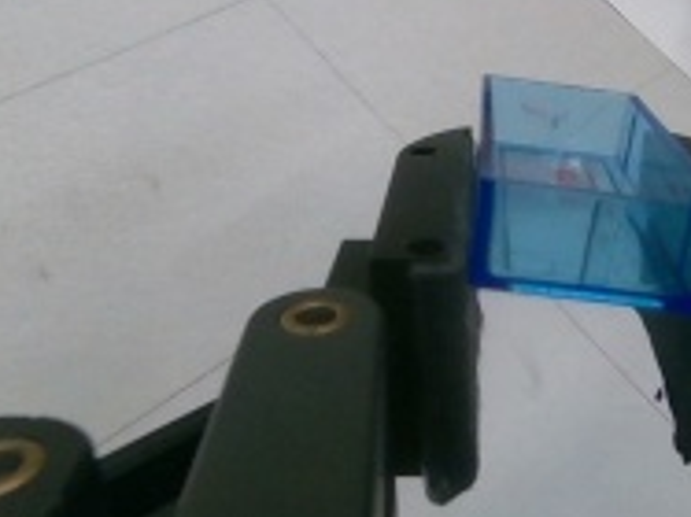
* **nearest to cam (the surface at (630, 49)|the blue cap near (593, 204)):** The blue cap near (593, 204)
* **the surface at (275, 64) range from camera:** 23.7 cm
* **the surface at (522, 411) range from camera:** 18.7 cm
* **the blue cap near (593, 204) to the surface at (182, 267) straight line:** 13.7 cm
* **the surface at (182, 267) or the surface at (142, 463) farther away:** The surface at (182, 267)
